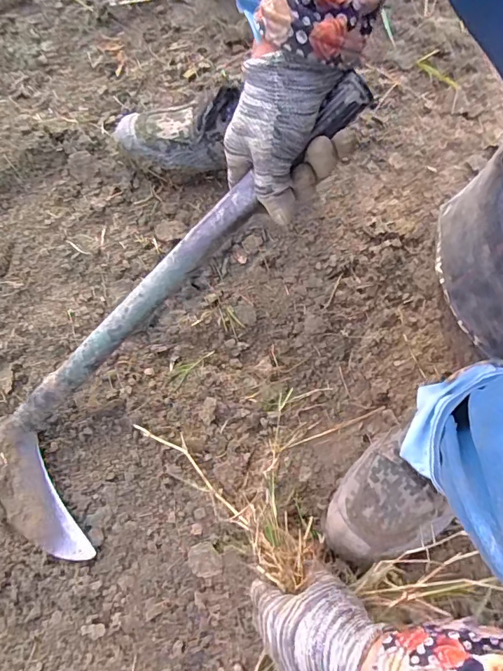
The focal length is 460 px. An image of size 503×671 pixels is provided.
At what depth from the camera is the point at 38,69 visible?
0.632m

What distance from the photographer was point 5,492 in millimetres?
453

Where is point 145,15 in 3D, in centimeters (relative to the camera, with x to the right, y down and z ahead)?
(-15.4, -46.3, 67.9)

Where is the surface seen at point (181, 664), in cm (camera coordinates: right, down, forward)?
(-6.6, 31.1, 42.4)

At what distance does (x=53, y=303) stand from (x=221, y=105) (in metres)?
0.288

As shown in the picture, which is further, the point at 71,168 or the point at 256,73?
the point at 71,168

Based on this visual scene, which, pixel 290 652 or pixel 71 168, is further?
pixel 71 168

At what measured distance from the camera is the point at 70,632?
0.427 meters

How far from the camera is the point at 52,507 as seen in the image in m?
0.451

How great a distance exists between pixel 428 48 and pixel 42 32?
54.5 centimetres

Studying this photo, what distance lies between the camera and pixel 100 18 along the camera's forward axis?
661mm

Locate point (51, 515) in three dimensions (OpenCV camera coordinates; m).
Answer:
(-0.199, 0.180, 0.450)

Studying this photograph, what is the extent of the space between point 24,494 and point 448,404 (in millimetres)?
404

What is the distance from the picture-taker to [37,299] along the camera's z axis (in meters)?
0.518

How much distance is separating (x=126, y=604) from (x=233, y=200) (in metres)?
0.386

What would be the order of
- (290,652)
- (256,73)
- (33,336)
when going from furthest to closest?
(33,336), (290,652), (256,73)

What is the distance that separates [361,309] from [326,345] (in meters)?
0.062

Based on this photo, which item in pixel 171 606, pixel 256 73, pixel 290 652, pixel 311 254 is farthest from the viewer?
pixel 311 254

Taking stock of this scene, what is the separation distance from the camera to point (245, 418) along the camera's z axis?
0.494 meters

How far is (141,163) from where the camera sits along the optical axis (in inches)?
21.60

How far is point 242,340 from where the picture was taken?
52.6 centimetres

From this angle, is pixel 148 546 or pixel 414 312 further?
pixel 414 312

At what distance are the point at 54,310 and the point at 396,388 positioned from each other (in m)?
0.393
